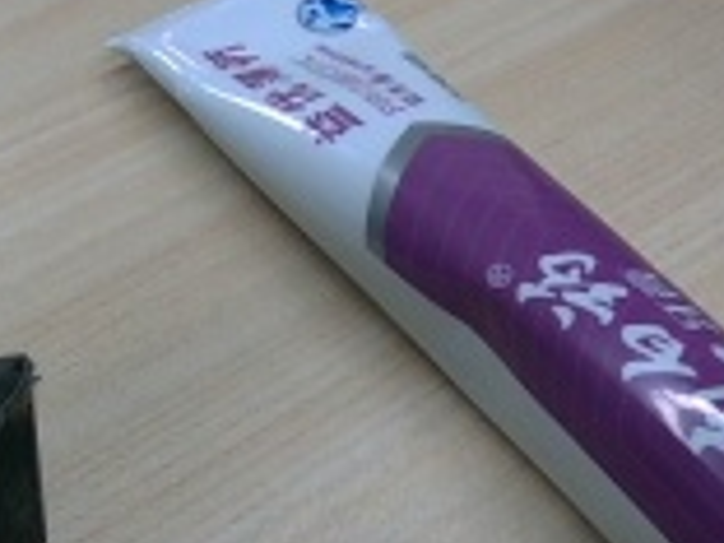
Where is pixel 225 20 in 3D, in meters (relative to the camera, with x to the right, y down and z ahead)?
(-0.025, -0.045, 0.183)

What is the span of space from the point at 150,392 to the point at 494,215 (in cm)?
5.6

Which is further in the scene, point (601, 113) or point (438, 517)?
point (601, 113)

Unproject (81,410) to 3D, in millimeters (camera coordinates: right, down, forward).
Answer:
(-41, 20, 144)

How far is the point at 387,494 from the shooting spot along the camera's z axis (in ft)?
0.455

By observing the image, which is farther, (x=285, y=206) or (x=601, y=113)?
(x=601, y=113)

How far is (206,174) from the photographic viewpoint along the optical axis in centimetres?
17.4

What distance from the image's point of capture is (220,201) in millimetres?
171

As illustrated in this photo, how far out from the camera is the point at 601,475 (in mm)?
126

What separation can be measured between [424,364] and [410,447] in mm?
15

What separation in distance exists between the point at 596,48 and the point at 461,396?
8.5 centimetres

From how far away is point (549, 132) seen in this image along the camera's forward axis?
0.604 ft

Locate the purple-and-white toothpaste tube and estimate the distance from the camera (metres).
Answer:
(508, 276), 0.134 metres

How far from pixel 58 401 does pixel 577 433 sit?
0.074 meters

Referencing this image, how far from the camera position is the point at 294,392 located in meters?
0.148

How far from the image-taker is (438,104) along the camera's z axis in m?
0.161

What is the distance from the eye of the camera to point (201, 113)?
0.171 metres
